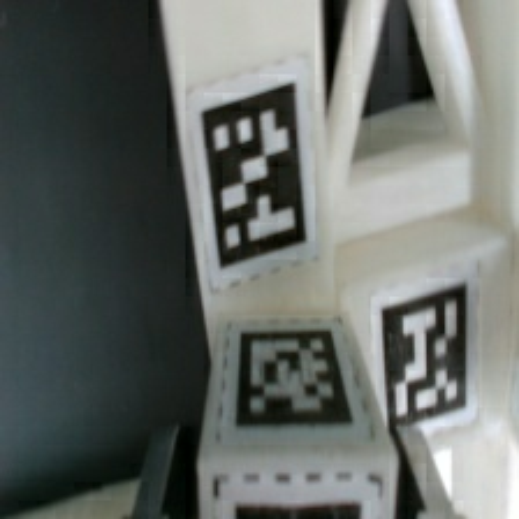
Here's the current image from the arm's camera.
The straight-line distance between the square black-and-white marker tag at (251,133) and the block at (295,425) is 3.6 cm.
The real width of the square black-and-white marker tag at (251,133) is roughly 2.5 cm.
The block at (295,425) is at a depth of 6.1 cm.
